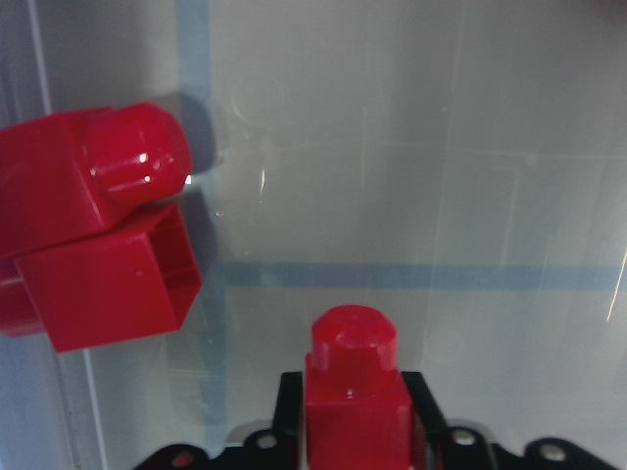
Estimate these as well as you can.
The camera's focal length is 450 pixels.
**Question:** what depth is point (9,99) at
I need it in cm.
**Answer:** 14.1 centimetres

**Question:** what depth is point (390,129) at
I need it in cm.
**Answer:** 15.2 centimetres

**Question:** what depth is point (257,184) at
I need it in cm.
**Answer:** 15.5 centimetres

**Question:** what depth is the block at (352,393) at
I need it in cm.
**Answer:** 13.7 centimetres

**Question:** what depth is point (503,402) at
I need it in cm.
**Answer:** 19.0 centimetres

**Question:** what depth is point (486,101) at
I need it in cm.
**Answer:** 15.0 centimetres

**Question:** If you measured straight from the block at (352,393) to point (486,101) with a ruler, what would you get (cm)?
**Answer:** 10.3 centimetres

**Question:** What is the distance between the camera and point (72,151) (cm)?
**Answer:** 11.3 centimetres

